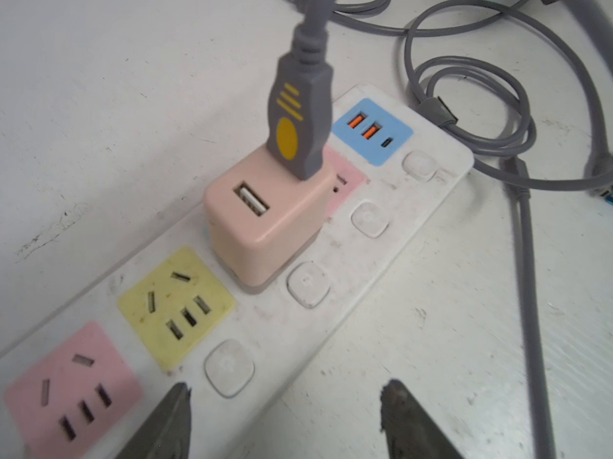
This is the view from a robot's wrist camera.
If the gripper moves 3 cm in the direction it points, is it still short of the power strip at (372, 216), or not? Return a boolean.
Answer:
True
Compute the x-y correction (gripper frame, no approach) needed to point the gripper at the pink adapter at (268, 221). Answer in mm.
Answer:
Left: 1 mm and up: 39 mm.
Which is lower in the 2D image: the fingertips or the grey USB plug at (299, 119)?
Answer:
The fingertips.
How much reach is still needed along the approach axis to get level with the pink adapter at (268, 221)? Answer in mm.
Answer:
24 mm.
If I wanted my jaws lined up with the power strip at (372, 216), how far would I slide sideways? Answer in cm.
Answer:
Right: 4.5 cm.
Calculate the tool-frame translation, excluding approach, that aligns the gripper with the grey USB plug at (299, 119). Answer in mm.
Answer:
Right: 8 mm and up: 67 mm.
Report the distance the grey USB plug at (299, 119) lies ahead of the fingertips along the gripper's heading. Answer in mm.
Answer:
28 mm.
